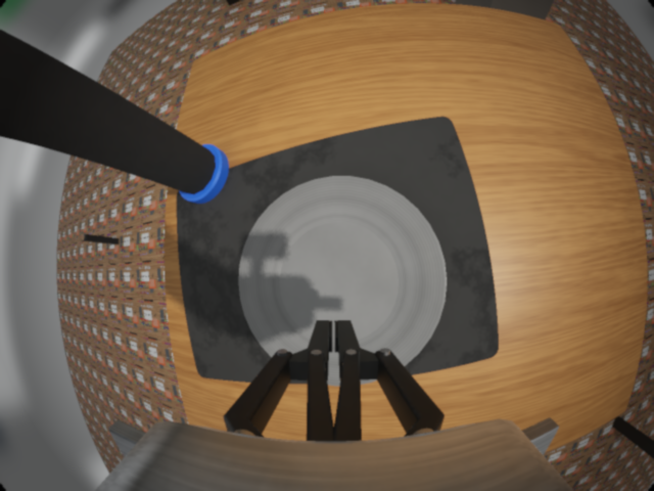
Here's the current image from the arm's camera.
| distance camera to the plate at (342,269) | 279 millimetres |
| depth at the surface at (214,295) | 321 millimetres |
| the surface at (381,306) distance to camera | 265 millimetres |
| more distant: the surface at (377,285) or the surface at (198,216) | the surface at (198,216) |
